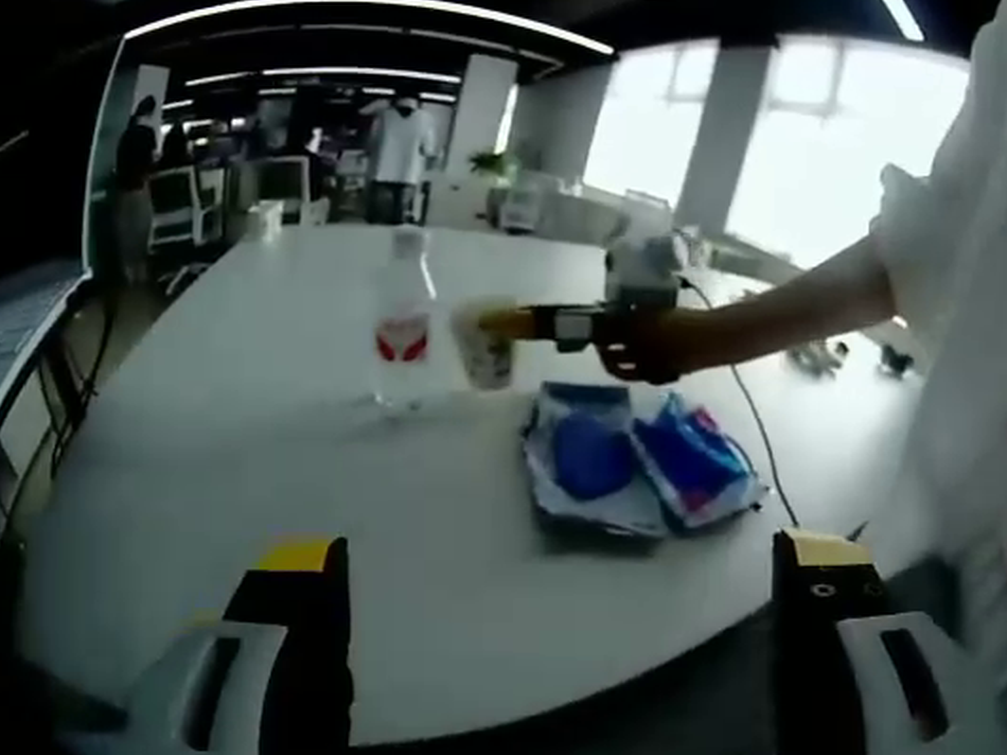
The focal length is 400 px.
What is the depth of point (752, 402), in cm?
57.8
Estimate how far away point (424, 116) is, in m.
2.319
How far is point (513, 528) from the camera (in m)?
0.289
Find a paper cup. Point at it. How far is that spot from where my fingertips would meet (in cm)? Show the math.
Where the fingertips would meet: pixel (541, 525), depth ≈ 12.4 cm
Paper cup: pixel (485, 352), depth ≈ 37.5 cm
Ahead = object depth - fingertip depth = 37.5 - 12.4 = 25.1 cm
Right of the fingertips ≈ -5.7 cm
Down from the fingertips ≈ -6.7 cm
Distance = sqrt(ahead^2 + right^2 + down^2) = sqrt(25.1^2 + (-5.7)^2 + (-6.7)^2) = 26.6 cm
